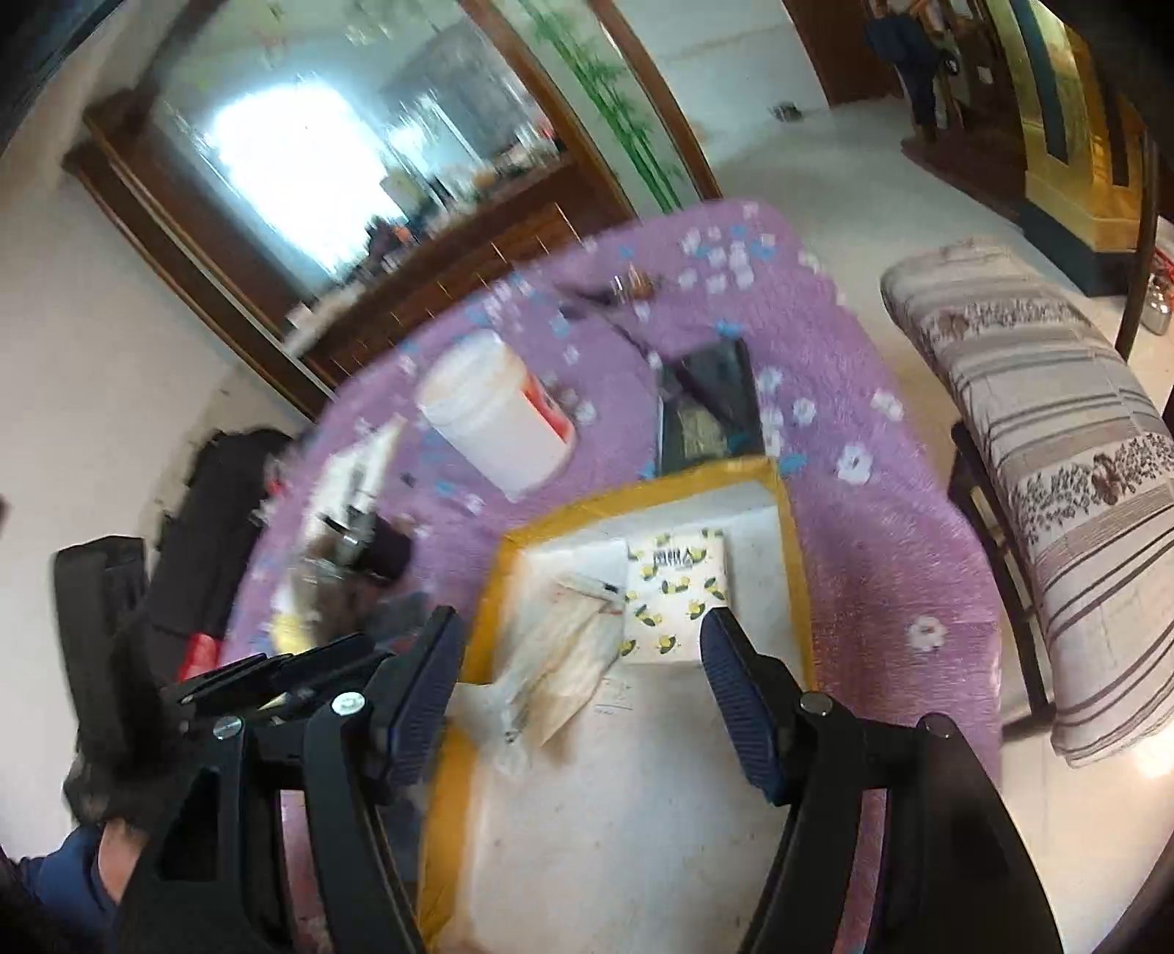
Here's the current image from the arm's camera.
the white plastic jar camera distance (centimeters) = 30.9
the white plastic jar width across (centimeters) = 8.1
